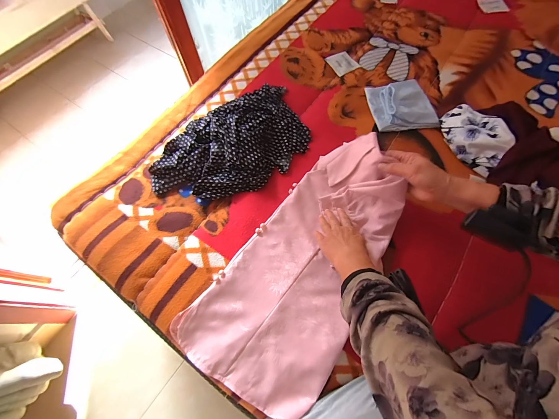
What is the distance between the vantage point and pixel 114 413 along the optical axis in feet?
2.631

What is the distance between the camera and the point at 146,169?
0.589 meters

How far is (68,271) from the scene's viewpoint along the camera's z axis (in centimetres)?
102.7

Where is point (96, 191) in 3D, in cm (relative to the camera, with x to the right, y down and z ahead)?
(-41.3, -4.1, 56.9)

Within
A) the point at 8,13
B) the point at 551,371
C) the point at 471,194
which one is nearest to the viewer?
the point at 551,371

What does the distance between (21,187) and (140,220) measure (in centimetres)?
117.0

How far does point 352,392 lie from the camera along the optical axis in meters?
0.380

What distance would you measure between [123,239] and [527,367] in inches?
24.15

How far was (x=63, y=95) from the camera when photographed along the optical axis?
1481mm

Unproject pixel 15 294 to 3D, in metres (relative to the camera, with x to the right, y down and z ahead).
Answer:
(-0.801, 0.259, 0.764)

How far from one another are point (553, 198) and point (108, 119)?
5.813 ft

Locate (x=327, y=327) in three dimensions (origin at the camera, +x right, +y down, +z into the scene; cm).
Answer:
(8.2, 20.2, 43.1)

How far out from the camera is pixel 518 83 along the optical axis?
673 mm

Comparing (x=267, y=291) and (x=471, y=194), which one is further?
(x=267, y=291)

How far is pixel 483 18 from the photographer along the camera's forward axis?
782mm

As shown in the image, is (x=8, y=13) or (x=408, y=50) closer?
(x=408, y=50)

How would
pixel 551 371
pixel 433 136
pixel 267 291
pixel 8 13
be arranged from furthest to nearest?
pixel 8 13 > pixel 433 136 > pixel 267 291 > pixel 551 371

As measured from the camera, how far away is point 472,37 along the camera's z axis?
0.746m

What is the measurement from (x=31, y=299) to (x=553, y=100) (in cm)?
159.8

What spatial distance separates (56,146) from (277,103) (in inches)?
53.27

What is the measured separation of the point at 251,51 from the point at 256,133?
0.355 metres

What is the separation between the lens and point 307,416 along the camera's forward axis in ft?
1.217

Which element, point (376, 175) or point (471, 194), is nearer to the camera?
point (471, 194)
